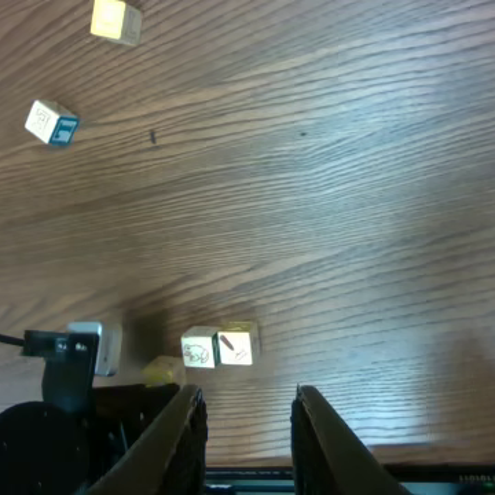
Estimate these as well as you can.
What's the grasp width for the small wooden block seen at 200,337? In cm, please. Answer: 3.3
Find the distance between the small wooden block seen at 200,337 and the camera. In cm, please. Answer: 40.6
